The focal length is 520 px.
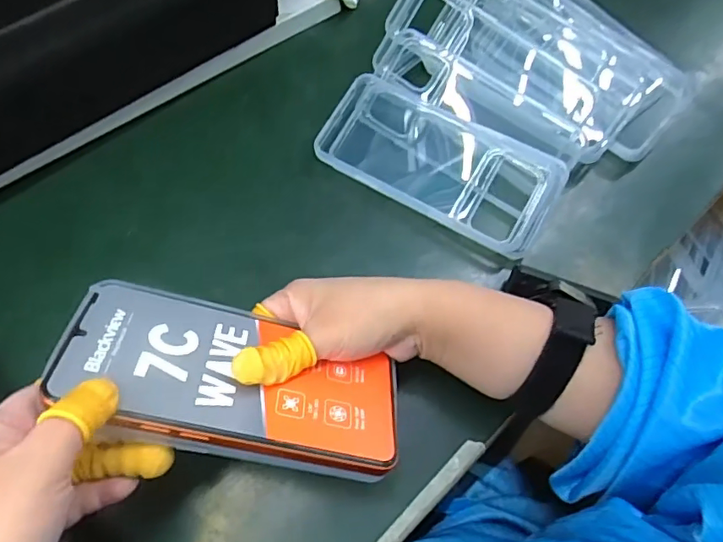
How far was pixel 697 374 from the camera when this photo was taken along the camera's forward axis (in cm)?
25.4

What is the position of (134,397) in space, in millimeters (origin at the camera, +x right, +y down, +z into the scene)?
(-100, 56, 231)

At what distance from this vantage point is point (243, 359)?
0.25 meters

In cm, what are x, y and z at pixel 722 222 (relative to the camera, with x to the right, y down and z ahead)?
(44.1, -5.9, 64.0)

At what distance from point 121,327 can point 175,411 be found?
52 mm

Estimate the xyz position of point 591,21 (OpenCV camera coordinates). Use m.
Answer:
(0.189, -0.204, 0.429)

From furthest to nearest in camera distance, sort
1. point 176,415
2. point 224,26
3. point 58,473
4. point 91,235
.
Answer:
point 224,26
point 91,235
point 176,415
point 58,473

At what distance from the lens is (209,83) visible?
0.42 m

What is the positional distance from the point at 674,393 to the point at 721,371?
35mm

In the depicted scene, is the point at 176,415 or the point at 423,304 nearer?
the point at 176,415

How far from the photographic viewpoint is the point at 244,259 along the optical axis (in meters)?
0.36

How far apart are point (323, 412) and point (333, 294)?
6.3cm

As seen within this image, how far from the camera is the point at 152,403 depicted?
23.2 centimetres

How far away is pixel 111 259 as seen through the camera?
1.187 ft

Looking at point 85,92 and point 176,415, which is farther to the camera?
point 85,92

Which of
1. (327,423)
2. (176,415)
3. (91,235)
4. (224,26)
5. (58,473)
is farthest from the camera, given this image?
(224,26)

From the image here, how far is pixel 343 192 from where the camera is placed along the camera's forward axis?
0.39m

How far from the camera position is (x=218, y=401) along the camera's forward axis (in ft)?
0.80

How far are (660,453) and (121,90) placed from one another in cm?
41.5

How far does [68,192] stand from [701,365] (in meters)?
0.41

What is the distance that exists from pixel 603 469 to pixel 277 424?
0.560ft

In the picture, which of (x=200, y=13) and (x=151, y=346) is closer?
(x=151, y=346)

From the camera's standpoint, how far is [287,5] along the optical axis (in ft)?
1.47
